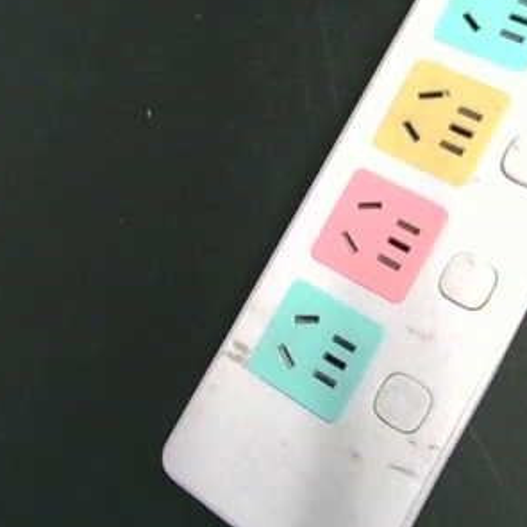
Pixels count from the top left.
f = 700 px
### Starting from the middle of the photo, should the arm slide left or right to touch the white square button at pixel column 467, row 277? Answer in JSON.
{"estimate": "right"}

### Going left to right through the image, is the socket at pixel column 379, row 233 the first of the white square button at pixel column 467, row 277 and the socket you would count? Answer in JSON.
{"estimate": "yes"}

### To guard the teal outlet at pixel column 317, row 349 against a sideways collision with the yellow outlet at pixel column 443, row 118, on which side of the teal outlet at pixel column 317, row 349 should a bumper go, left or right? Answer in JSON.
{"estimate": "right"}

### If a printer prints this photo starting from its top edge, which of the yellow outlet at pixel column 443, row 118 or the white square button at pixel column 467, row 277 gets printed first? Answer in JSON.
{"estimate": "the yellow outlet"}

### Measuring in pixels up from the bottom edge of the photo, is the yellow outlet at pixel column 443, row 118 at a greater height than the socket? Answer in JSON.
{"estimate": "yes"}

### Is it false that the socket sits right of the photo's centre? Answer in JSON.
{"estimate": "no"}

